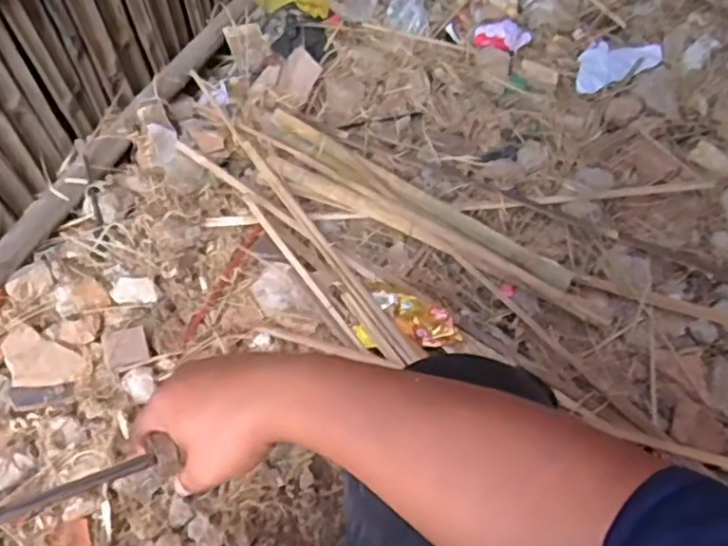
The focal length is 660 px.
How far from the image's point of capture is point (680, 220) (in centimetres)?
102.5

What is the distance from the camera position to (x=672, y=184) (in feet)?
3.428

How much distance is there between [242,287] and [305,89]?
1.333ft

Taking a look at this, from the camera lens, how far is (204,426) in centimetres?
42.4

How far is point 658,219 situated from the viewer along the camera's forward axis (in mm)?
1030

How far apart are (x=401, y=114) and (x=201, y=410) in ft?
2.719

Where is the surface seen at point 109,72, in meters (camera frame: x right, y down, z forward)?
(-0.406, -0.320, 1.043)

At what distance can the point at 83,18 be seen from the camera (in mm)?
963

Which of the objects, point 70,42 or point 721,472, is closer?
point 721,472

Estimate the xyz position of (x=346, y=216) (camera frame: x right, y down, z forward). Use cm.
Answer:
(-2.7, -8.9, 103.6)

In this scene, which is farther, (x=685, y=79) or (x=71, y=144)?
(x=685, y=79)

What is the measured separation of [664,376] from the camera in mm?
903

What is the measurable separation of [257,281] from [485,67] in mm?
605

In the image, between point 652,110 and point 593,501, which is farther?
point 652,110

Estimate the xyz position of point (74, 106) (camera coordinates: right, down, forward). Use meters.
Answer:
(-0.439, -0.252, 0.993)

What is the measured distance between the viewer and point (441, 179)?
105.5 cm

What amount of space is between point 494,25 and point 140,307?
823 millimetres

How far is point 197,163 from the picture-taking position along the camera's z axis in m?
1.082

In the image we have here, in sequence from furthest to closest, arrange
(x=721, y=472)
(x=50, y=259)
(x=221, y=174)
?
(x=221, y=174), (x=50, y=259), (x=721, y=472)

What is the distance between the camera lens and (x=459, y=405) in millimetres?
384

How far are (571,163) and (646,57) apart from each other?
1.061 ft

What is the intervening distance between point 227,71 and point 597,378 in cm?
84.6

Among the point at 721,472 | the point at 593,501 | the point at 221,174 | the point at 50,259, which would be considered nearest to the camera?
the point at 593,501
